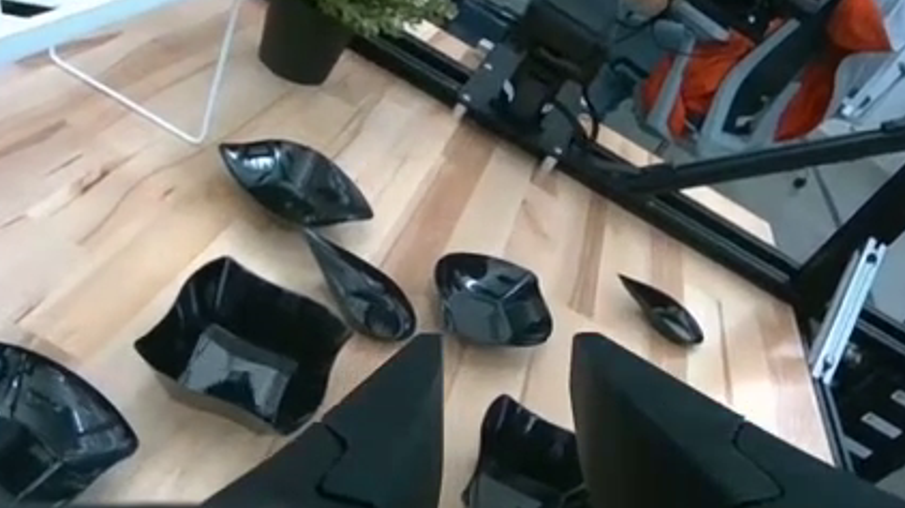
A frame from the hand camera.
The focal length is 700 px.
Q1. If this photo were flipped left-to-right, on which side would the glossy black square-edged dish at (241,348) appear, left or right?
A1. right

Q2. Is there more horizontal room between the glossy black square-edged dish at (241,348) and the right edge of the photo than between it and the left edge?
A2. yes

